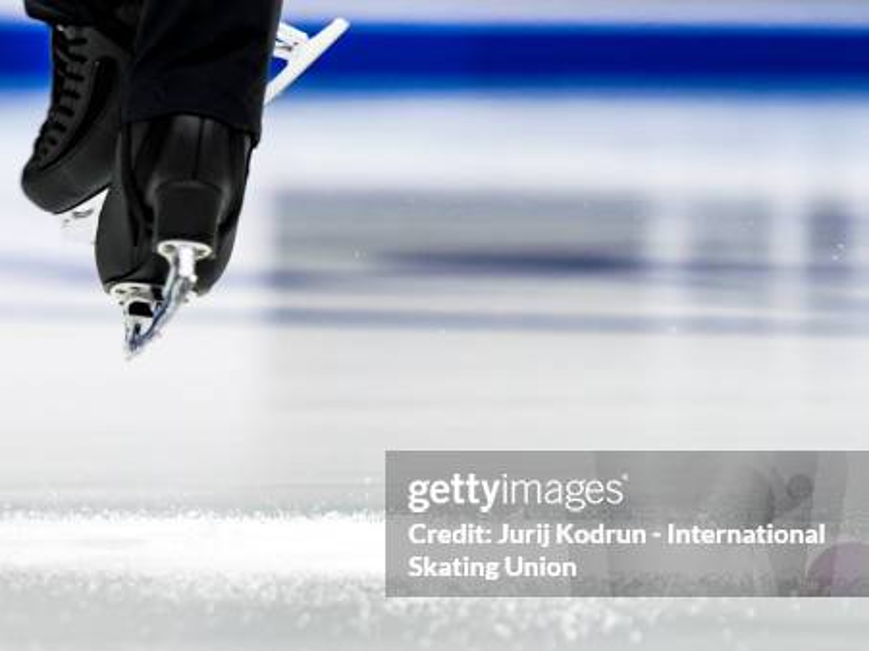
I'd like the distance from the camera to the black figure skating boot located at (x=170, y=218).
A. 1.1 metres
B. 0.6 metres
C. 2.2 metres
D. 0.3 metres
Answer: C
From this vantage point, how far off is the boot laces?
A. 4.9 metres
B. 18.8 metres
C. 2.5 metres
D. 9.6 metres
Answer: C
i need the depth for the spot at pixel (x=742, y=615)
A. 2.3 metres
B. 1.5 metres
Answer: A
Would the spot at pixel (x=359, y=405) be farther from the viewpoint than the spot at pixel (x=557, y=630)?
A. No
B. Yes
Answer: B
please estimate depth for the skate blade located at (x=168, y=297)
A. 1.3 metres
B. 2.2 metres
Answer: B
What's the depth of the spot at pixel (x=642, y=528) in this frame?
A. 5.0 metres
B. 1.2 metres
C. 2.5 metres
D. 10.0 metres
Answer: C
